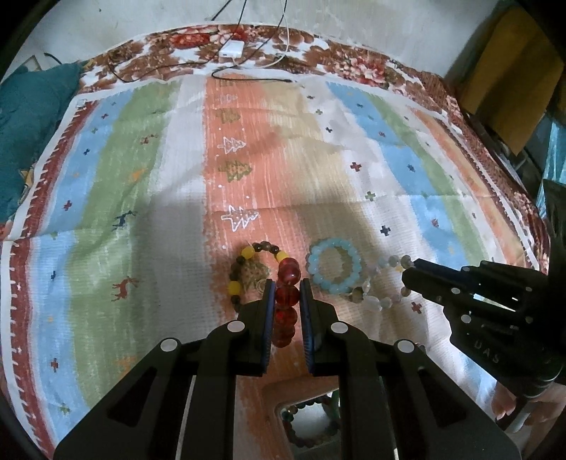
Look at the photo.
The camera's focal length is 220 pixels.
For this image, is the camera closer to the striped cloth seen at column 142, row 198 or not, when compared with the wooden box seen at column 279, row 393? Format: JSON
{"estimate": false}

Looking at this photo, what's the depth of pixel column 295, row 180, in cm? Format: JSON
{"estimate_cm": 29.2}

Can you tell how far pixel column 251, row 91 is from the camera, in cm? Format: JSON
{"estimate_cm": 38.3}

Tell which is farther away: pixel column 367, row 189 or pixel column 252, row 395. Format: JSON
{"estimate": "pixel column 367, row 189"}

